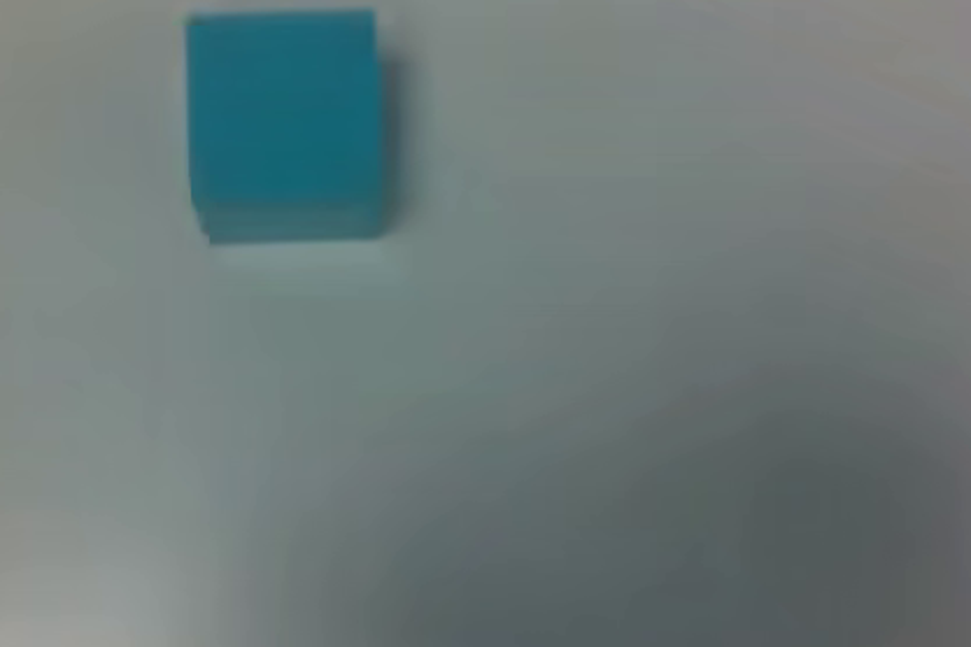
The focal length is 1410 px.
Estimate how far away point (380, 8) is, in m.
0.356
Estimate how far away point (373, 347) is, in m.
0.337
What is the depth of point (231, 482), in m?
0.329
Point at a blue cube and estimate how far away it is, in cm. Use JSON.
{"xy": [282, 84], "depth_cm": 30.0}
